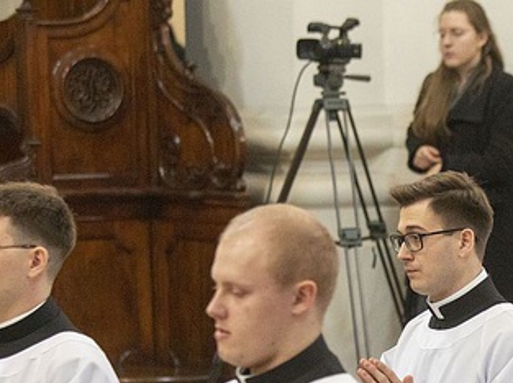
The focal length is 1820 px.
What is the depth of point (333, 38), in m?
9.336
